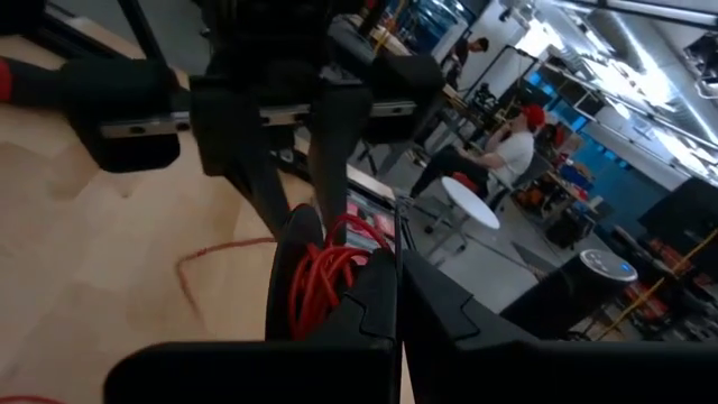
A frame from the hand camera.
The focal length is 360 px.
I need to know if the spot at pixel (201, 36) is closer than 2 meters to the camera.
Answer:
No.
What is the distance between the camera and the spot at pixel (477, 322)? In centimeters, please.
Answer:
Roughly 6.4 centimeters from the viewpoint.
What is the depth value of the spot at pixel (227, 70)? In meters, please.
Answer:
The spot at pixel (227, 70) sits about 0.180 meters away.
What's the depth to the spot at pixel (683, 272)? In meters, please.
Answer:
That's 1.977 meters.
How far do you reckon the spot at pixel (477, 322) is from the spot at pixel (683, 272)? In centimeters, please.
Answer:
It comes to 261.1 centimeters.
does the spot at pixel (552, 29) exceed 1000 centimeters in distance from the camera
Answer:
No.
